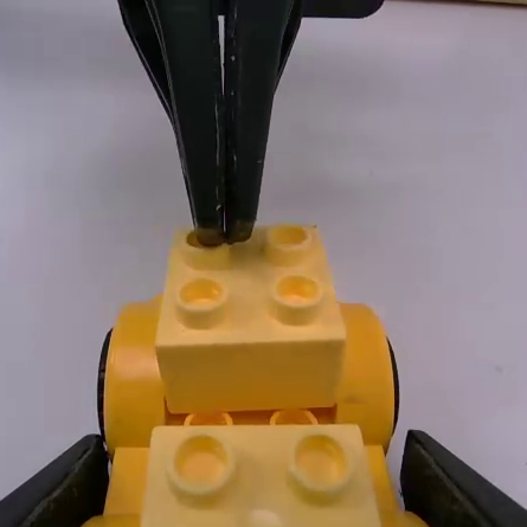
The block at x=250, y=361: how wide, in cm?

Around 3.2 cm

